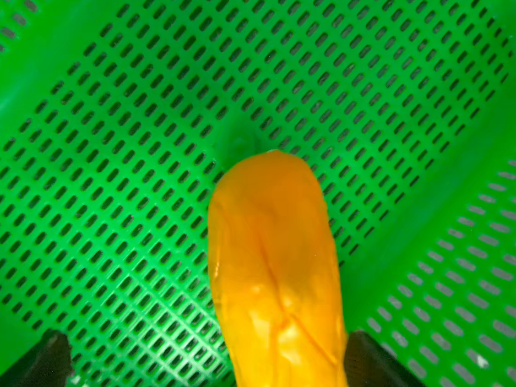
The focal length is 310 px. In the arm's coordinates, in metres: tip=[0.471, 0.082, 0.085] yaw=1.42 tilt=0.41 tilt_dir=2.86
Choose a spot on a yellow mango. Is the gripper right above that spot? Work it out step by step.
Yellow mango: pixel (273, 266)
Where the gripper would land: (211, 307)
Error right in the picture ≈ 0.022 m
Error up in the picture ≈ 0.017 m
Picture right, in the arm's axes = (cos(yaw), sin(yaw)) = (cos(1.42), sin(1.42)) = (0.150, 0.989)
Picture up, in the arm's axes = (-sin(yaw), cos(yaw)) = (-0.989, 0.150)
Move = error right · picture right + error up · picture up = 0.022 · (0.150, 0.989) + 0.017 · (-0.989, 0.150) = (-0.014, 0.024) m
Target = tip + move = (0.471, 0.082) + (-0.014, 0.024) = (0.457, 0.106) m
Length of the move = √((-0.014)² + 0.024²) = 0.028 m
Lined up (within 0.02 m)? 0.028 ≥ 0.02, so no
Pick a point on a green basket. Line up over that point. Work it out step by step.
Green basket: pixel (47, 57)
Where the gripper would land: (211, 307)
Error right in the picture ≈ -0.076 m
Error up in the picture ≈ 0.097 m
Picture right, in the arm's axes = (cos(yaw), sin(yaw)) = (cos(1.42), sin(1.42)) = (0.150, 0.989)
Picture up, in the arm's axes = (-sin(yaw), cos(yaw)) = (-0.989, 0.150)
Move = error right · picture right + error up · picture up = -0.076 · (0.150, 0.989) + 0.097 · (-0.989, 0.150) = (-0.107, -0.061) m
Target = tip + move = (0.471, 0.082) + (-0.107, -0.061) = (0.364, 0.021) m
Length of the move = √((-0.107)² + (-0.061)²) = 0.123 m
Lined up before moving (within 0.02 m)? 0.123 ≥ 0.02, so no
